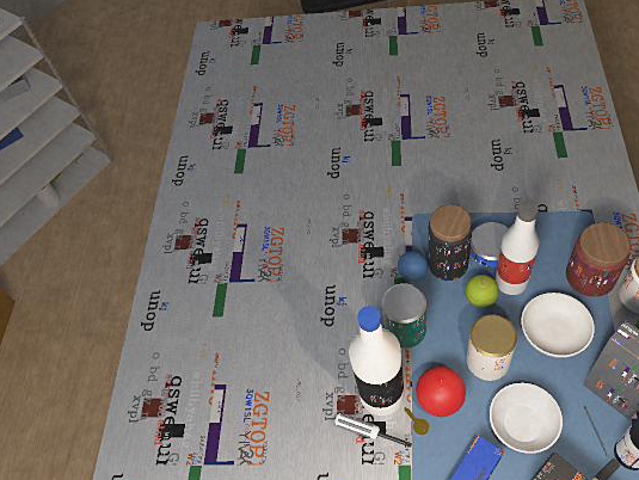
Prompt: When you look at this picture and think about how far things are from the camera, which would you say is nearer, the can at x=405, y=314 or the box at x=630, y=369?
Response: the box

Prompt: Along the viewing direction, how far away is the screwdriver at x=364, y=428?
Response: about 103.0 cm

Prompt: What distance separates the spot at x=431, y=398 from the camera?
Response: about 99.5 cm

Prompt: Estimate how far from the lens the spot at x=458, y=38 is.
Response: about 153.2 cm

